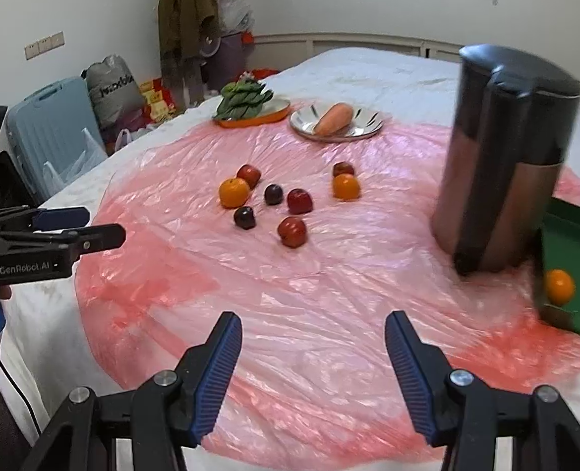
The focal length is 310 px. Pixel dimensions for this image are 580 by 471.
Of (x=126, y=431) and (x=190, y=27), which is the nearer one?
(x=126, y=431)

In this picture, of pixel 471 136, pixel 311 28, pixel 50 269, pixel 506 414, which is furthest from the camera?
pixel 311 28

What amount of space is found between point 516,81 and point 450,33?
1.845 meters

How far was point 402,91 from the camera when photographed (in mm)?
762

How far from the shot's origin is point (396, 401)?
18.3 cm

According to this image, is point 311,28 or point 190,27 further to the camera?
point 311,28

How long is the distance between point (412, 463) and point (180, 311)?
0.738 feet

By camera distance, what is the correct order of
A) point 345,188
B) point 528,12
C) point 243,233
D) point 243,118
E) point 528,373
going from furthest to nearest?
point 528,12
point 243,118
point 345,188
point 243,233
point 528,373

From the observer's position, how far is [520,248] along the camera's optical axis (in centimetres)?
27.2

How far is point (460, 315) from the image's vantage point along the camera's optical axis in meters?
0.243

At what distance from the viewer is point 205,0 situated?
138.3 centimetres

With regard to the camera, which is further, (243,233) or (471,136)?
(243,233)

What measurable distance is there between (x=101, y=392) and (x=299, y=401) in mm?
169

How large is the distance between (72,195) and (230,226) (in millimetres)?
382

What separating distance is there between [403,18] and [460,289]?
192.2cm

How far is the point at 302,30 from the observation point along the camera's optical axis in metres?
1.837

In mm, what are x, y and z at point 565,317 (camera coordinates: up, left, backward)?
(-79, -261, -201)

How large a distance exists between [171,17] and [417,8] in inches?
57.97

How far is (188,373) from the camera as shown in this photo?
0.081m

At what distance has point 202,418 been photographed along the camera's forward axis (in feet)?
0.228

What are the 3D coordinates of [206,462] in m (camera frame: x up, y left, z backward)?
(-0.150, 0.059, -0.161)

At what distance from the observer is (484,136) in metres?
0.178

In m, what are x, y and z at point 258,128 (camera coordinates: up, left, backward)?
(0.206, 0.063, -0.577)
